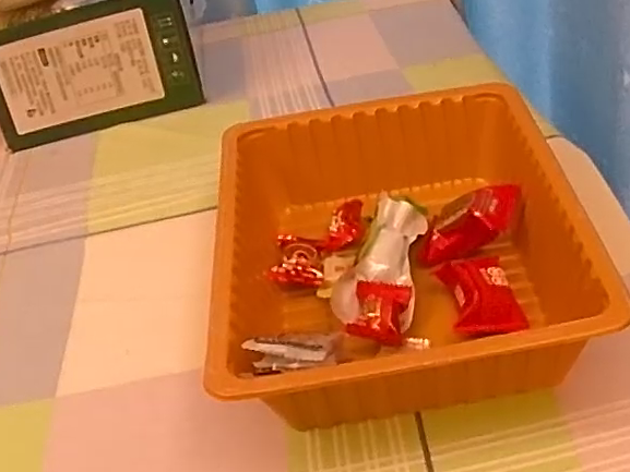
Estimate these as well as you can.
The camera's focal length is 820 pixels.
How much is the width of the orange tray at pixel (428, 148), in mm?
217
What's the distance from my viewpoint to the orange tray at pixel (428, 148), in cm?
59.8
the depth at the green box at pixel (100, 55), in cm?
73.3
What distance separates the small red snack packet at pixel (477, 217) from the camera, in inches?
20.0
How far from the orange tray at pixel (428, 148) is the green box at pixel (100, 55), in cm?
33.5
